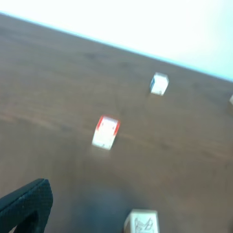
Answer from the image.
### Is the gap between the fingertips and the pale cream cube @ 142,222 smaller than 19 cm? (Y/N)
Y

